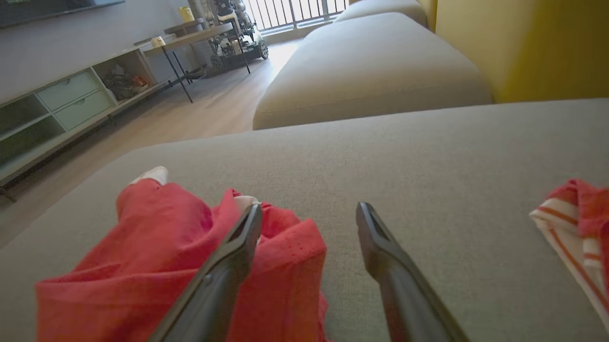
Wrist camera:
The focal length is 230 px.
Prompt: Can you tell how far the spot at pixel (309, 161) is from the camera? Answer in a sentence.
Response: The distance from the camera to the spot at pixel (309, 161) is 28.1 cm.

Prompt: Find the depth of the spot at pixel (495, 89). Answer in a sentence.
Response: Looking through the camera, the spot at pixel (495, 89) is about 50.0 cm away.

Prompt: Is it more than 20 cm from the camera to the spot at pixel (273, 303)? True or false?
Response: False.

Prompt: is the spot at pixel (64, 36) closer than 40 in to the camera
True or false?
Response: False.

